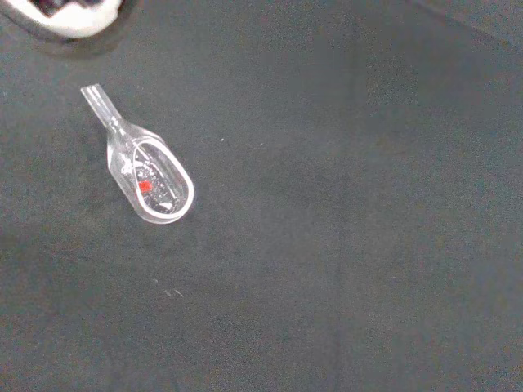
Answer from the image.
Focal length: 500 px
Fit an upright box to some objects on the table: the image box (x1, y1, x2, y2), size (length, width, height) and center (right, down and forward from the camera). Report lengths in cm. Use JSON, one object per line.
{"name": "clear plastic scoop", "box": [81, 84, 194, 224], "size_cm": [10.4, 3.0, 2.7], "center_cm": [-8.0, -2.8, 30.1]}

